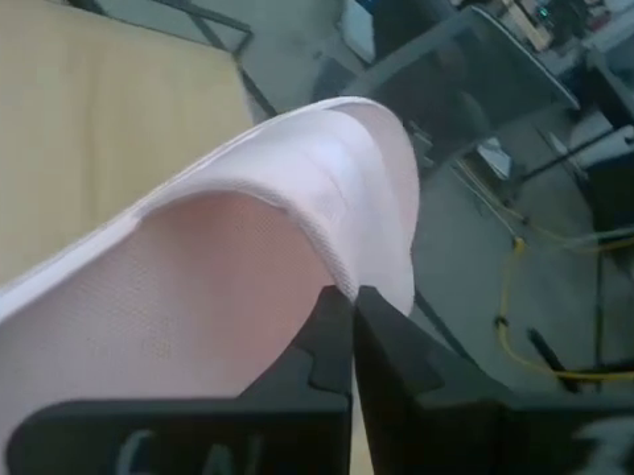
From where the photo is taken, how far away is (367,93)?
120.6 cm

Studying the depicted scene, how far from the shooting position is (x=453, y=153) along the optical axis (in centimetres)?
138.3

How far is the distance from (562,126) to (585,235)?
99.3 cm

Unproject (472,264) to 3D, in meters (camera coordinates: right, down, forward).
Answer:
(0.905, 0.157, 2.488)

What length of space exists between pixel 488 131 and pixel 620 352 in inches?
119.04

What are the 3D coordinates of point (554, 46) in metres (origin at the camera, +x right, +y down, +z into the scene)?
(1.378, -1.109, 2.454)

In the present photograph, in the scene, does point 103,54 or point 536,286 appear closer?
point 103,54

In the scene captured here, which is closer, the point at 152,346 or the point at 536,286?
the point at 152,346

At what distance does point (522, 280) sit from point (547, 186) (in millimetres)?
1272

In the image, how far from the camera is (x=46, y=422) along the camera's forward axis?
3.3cm

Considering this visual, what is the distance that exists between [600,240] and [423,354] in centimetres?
447.6

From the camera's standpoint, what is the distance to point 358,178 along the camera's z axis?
144mm

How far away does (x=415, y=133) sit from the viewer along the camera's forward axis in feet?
4.238

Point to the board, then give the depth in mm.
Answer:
(69, 119), 271 mm

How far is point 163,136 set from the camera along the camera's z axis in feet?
1.017

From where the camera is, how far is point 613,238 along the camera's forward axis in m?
3.685

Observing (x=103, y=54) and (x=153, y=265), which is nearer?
(x=153, y=265)

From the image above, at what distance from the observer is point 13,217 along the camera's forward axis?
228 mm
